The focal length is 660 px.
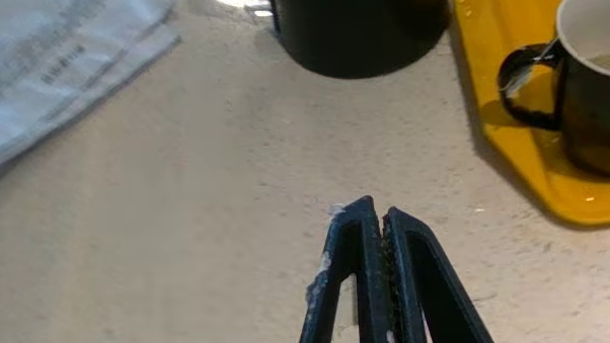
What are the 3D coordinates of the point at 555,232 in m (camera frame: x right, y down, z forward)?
(0.151, 0.037, 0.387)

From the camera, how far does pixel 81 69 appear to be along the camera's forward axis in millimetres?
555

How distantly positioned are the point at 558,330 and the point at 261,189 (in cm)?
20.9

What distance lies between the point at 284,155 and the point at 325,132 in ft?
0.113

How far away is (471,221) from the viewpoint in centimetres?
40.3

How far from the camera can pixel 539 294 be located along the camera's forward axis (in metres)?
0.364

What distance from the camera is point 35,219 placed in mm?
466

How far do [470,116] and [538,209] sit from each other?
9.0 cm

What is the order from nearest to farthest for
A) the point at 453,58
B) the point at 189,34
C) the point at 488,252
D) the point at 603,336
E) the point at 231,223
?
the point at 603,336
the point at 488,252
the point at 231,223
the point at 453,58
the point at 189,34

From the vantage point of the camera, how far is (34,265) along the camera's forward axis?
0.440m

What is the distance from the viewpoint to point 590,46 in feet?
1.294

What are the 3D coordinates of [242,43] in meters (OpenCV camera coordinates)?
(-0.051, -0.103, 0.551)

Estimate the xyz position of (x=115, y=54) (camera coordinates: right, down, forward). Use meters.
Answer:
(-0.158, -0.096, 0.562)

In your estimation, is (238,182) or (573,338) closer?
(573,338)

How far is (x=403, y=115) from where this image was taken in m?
0.469

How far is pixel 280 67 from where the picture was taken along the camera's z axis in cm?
52.5

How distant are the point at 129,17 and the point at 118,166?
168mm

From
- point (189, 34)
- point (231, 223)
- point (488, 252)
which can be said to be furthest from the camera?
point (189, 34)

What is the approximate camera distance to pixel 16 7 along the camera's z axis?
62.7cm

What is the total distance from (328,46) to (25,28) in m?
0.294

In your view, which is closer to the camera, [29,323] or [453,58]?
[29,323]

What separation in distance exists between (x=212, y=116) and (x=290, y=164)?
82 mm

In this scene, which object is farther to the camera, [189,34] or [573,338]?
[189,34]
